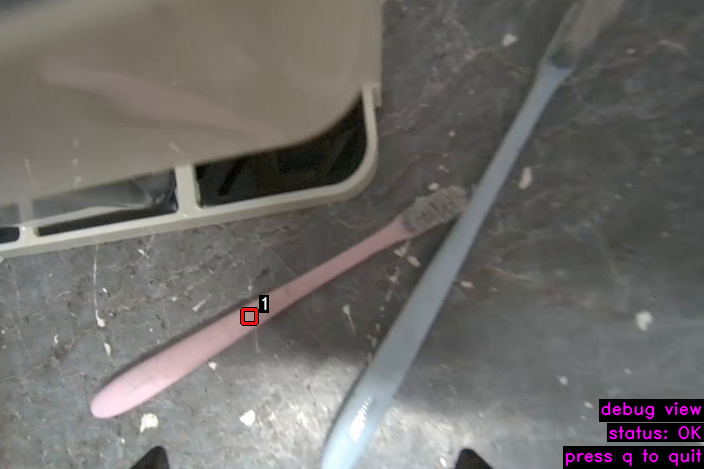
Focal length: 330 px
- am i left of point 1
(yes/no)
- No
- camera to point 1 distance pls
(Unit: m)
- Around 0.143 meters
